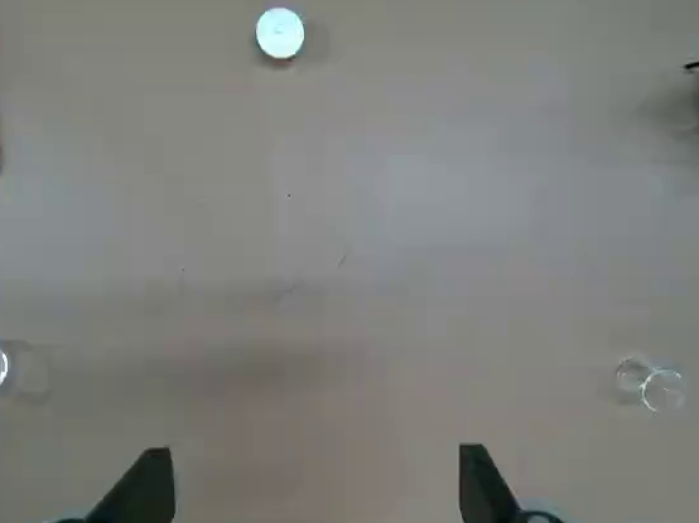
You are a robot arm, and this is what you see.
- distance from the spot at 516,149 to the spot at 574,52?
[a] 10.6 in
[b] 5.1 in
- [b] 5.1 in
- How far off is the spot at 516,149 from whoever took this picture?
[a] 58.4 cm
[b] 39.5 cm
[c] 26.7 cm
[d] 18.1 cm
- [a] 58.4 cm
